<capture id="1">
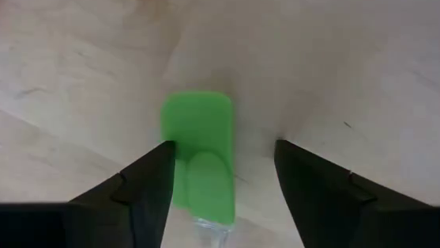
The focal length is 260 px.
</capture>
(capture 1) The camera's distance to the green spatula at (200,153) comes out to 104 millimeters.
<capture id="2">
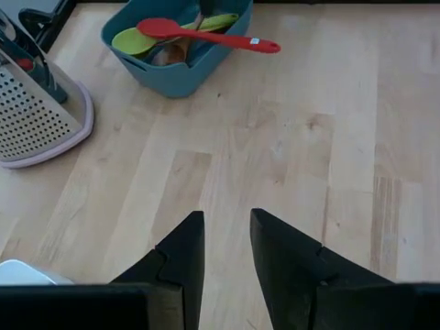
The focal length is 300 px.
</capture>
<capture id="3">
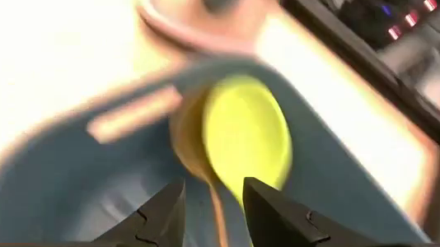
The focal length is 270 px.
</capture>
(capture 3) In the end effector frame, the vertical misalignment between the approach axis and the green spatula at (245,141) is 5 millimeters up.
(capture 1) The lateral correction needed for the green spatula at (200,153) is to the left.
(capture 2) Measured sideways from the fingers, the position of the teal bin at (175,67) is 38 millimeters to the left.
